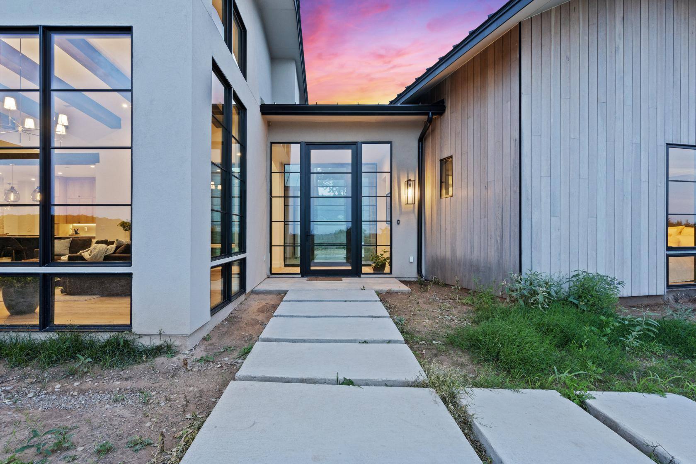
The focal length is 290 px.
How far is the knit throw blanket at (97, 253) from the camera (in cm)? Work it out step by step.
Opposite edges: (79, 252), (113, 252)
Real size ≈ 30.3 cm
Apparent size = 113 − 79 = 34 px
Distance = focal length × real size ÷ apparent size = 290 × 30.3 ÷ 34 = 258.4 cm
